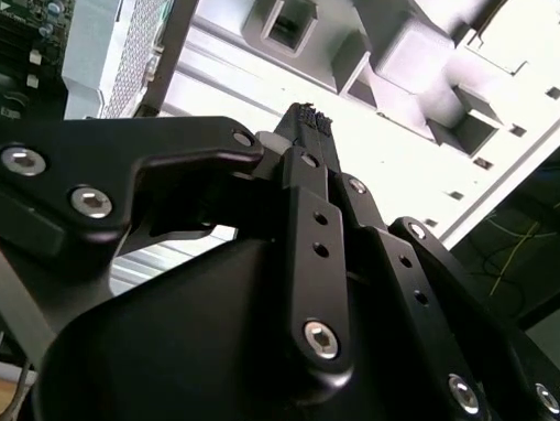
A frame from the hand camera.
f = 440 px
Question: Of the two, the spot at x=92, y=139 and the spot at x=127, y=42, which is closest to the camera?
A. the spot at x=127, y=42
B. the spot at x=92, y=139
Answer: B.

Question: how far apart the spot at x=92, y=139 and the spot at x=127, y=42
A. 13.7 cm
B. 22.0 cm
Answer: A.

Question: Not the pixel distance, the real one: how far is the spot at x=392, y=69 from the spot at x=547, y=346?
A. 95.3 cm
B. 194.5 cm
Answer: B.

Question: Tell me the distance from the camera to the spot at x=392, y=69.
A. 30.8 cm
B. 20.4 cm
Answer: B.

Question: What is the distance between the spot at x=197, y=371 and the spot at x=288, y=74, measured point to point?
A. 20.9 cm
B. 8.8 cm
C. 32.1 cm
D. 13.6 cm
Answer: C.

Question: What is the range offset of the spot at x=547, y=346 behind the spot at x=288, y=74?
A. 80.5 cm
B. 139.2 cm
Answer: B.

